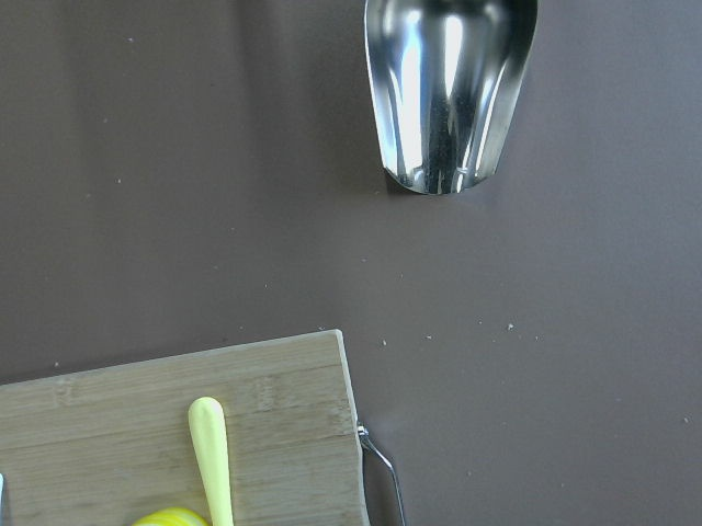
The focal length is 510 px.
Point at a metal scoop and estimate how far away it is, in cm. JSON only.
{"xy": [450, 89], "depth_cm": 30.7}
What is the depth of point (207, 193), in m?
0.340
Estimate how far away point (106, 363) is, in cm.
34.8
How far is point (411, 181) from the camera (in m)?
0.319
